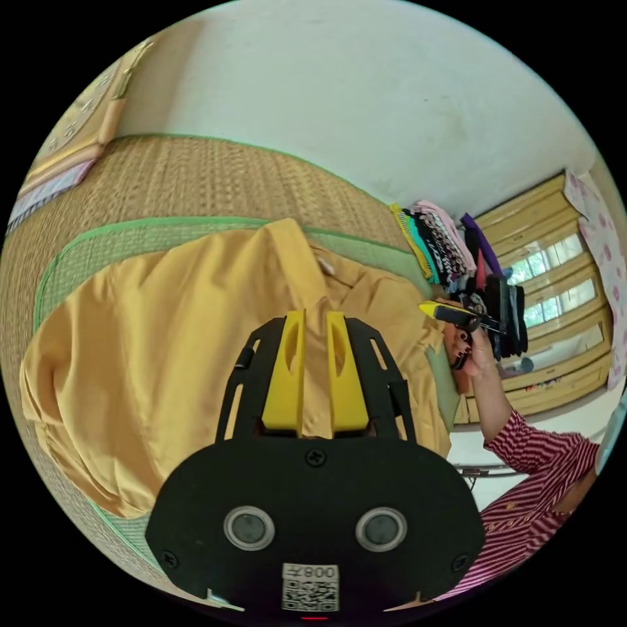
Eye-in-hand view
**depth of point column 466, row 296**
Roughly 80.7 centimetres.

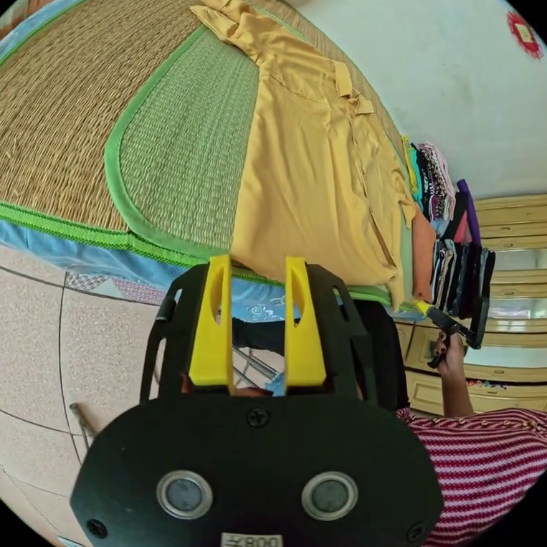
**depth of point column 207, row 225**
Roughly 17.6 centimetres.

